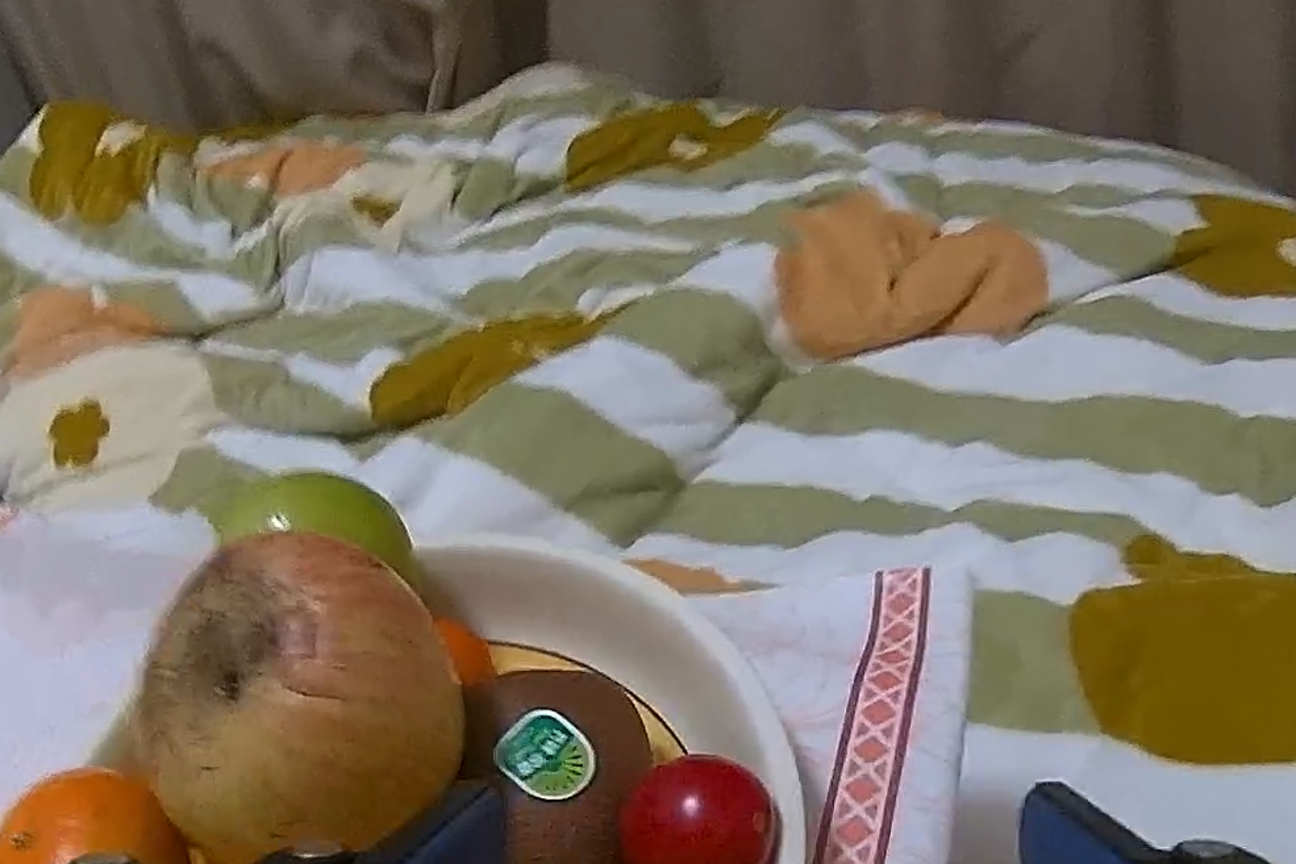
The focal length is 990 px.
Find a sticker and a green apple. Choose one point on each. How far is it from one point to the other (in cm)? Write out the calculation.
Sticker: pixel (540, 755), depth ≈ 20.5 cm
Green apple: pixel (334, 506), depth ≈ 23.6 cm
Offset in the image plane ≈ 8.3 cm
Depth offset = 23.6 - 20.5 = 3.1 cm
Total distance = √(offset in the image plane² + depth offset²) = √(8.3² + 3.1²) = 8.9 cm
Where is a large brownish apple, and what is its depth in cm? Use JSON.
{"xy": [298, 708], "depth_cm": 16.1}
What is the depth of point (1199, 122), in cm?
110.5
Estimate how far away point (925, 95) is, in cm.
116.4
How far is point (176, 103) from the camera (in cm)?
127.7
